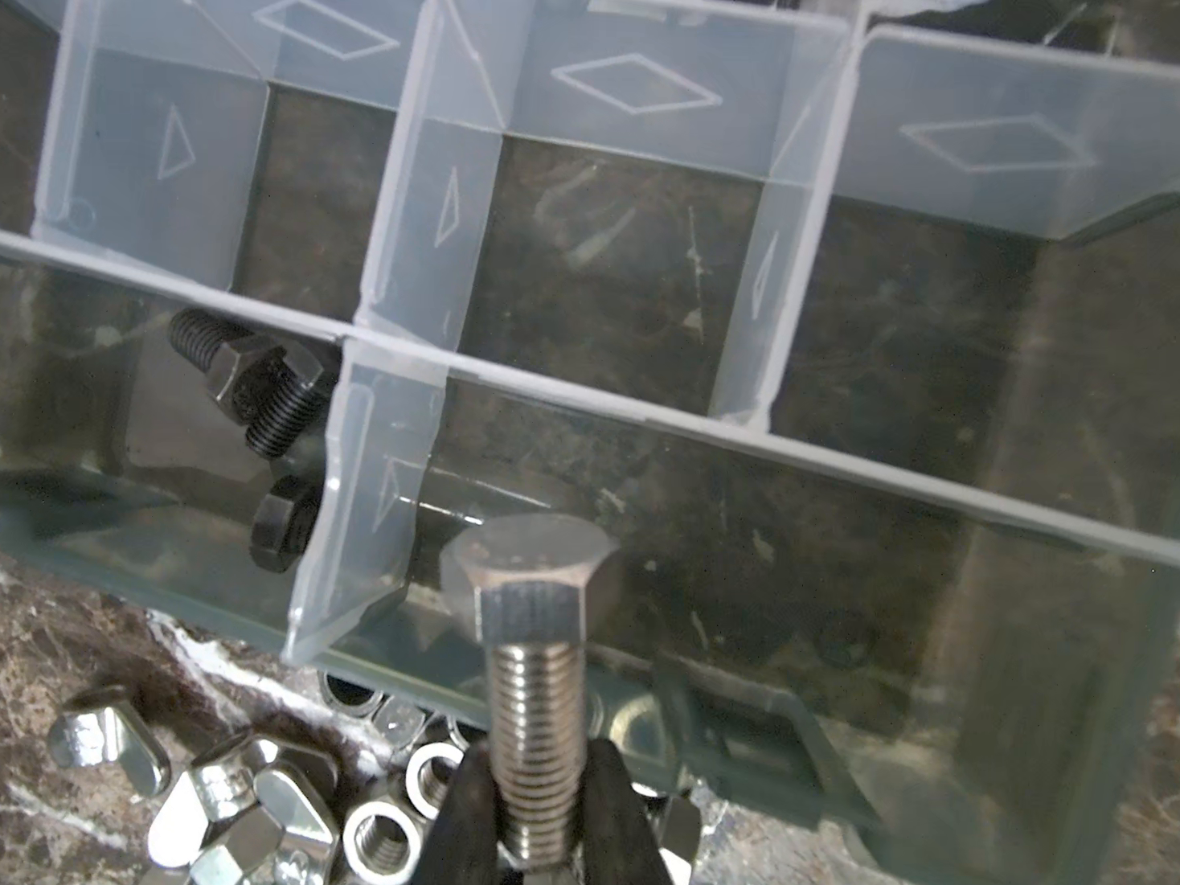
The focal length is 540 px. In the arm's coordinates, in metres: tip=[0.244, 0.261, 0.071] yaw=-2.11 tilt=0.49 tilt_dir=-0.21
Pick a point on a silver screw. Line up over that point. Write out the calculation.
Silver screw: pixel (536, 738)
Going straight down, the gripper lands at: (535, 771)
Offset right in the image: about 0.003 m
Offset up in the image: about 0.013 m
Image right, in the arm's axes = (cos(yaw), sin(yaw)) = (cos(-2.11), sin(-2.11)) = (-0.513, -0.858)
Image up, in the arm's axes = (-sin(yaw), cos(yaw)) = (0.858, -0.513)
Move = offset right * image right + offset up * image up = 0.003 * (-0.513, -0.858) + 0.013 * (0.858, -0.513) = (0.010, -0.009) m
Goal = tip + move = (0.244, 0.261) + (0.010, -0.009) = (0.254, 0.252) m
Distance to move = sqrt(0.010^2 + (-0.009)^2) = 0.013 m
Lined up before the move (within 0.02 m)? 0.013 < 0.02, so yes
